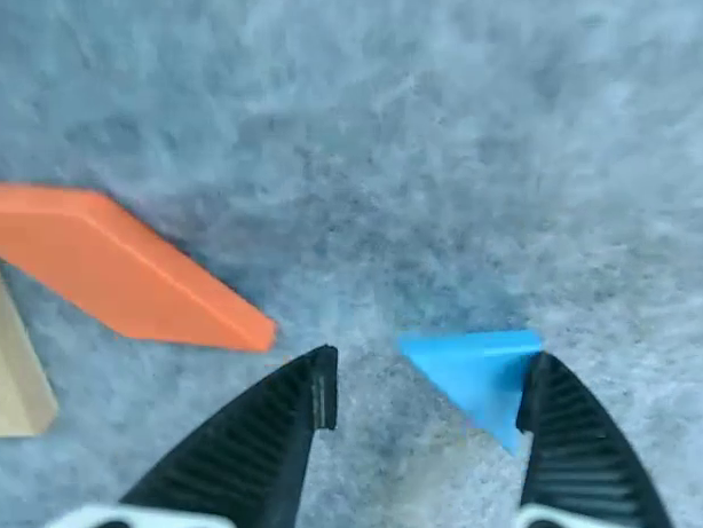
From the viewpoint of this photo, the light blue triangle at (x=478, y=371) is 11.8 cm away.
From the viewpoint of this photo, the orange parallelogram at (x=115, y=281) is 11.1 cm away.
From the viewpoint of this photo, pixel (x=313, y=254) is 11.6 cm away.
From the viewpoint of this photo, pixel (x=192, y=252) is 11.8 cm away.
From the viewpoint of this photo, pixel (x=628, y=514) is 7.6 cm away.
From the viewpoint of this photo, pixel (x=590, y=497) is 7.9 cm away.
